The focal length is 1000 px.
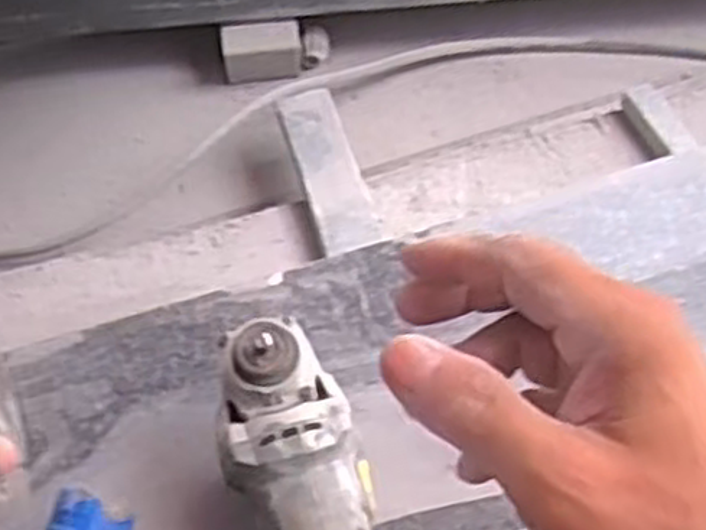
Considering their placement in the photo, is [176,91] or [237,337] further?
[176,91]

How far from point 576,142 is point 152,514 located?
41.0cm

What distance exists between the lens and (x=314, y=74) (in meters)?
0.82

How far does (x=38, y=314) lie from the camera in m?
0.68

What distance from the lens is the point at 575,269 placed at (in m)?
0.28

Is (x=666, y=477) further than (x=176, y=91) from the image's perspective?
No

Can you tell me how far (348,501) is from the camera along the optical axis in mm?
507

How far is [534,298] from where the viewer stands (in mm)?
291

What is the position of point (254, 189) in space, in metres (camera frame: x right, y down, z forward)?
(-0.076, -0.058, 0.773)

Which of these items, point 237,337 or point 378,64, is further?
point 378,64

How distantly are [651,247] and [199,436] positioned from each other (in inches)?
12.18

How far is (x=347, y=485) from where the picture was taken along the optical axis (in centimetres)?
51.1

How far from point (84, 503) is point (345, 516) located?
0.13 metres

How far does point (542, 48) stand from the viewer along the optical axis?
32.75 inches

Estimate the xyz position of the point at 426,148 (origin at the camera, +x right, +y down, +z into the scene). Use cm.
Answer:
(5.8, -9.3, 80.0)

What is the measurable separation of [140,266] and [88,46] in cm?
24.0

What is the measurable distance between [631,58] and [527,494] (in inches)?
25.59

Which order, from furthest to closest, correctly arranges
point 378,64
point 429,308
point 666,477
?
point 378,64 > point 429,308 > point 666,477

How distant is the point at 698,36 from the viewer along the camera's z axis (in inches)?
33.58

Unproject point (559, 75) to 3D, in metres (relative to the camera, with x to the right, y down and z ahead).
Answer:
(0.167, -0.154, 0.826)

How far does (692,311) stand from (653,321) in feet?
1.26

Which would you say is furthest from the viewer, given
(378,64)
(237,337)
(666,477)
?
(378,64)

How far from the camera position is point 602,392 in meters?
0.27
